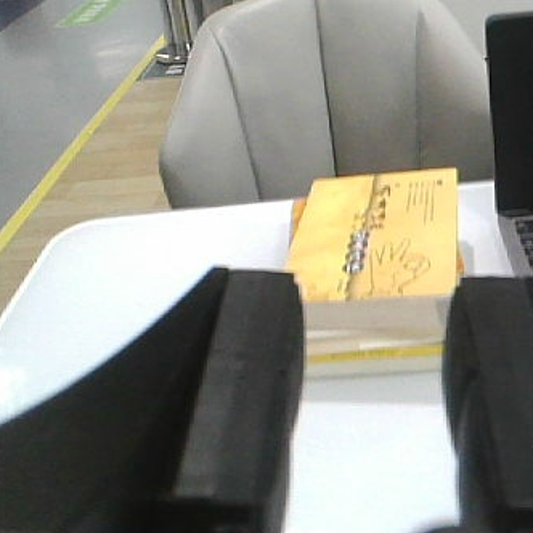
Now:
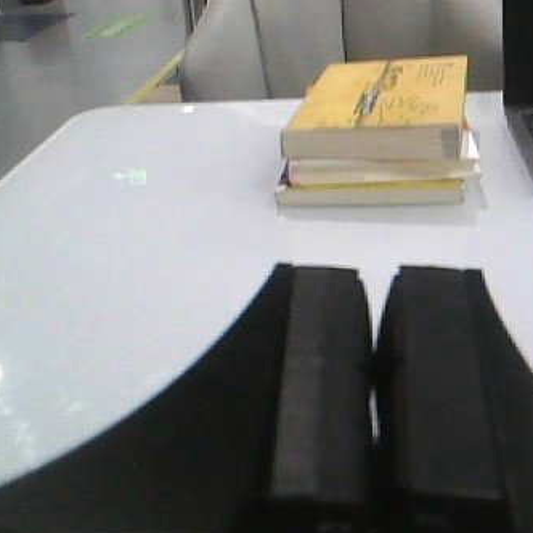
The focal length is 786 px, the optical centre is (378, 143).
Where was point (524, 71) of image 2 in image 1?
[516, 176]
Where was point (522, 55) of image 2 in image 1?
[513, 160]
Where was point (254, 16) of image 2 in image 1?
[233, 87]
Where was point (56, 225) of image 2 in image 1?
hidden
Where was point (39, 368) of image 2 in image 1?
out of view
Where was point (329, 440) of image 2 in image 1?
on the gripper
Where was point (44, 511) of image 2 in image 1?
on the gripper
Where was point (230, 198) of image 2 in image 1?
hidden
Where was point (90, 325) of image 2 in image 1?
out of view
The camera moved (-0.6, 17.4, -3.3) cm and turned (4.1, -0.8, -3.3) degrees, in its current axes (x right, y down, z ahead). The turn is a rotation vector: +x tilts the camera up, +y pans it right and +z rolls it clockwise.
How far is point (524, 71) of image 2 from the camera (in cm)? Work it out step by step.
Match in image 1: (516, 176)
Lens distortion: small
With the camera's turn undone = (516, 176) rotated by (-4.1, 0.8, 3.3) degrees = (524, 241)
Parallax in y = 241 - 71 = 170 px
Pixels from centre = 241 - 143 = 98 px
Depth = (focal length * move down - pixels from centre * move ahead) / parallax = (786 * 17.4 - 98 * (-3.3)) / 170 = (13676.4 - (-323.4)) / 170 = 13999.8 / 170 = 82.4 cm
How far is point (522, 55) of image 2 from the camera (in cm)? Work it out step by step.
Match in image 1: (513, 160)
Lens distortion: small
With the camera's turn undone = (513, 160) rotated by (-4.1, 0.8, 3.3) degrees = (522, 225)
Parallax in y = 225 - 55 = 170 px
Pixels from centre = 225 - 143 = 82 px
Depth = (focal length * move down - pixels from centre * move ahead) / parallax = (786 * 17.4 - 82 * (-3.3)) / 170 = (13676.4 - (-270.6)) / 170 = 13947 / 170 = 82.0 cm
